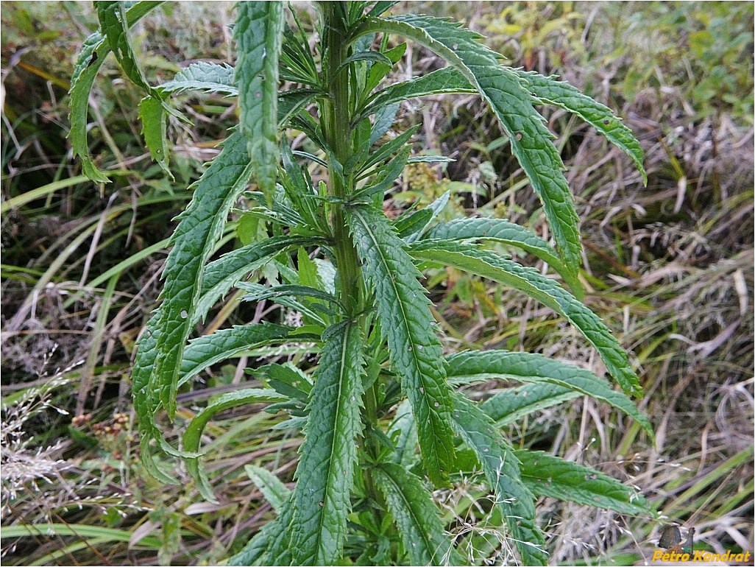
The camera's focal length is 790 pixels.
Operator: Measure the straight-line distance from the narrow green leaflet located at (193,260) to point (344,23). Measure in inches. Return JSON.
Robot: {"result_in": 3.9}
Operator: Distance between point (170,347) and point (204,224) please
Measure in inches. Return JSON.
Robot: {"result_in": 1.6}
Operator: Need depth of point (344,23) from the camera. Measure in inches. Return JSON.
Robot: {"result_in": 11.0}
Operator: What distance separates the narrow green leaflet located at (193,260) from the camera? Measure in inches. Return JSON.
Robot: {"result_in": 10.0}
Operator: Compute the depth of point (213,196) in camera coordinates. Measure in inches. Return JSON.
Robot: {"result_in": 10.1}
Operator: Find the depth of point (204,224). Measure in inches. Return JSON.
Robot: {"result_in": 10.0}
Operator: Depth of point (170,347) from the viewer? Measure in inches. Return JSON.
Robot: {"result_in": 10.2}
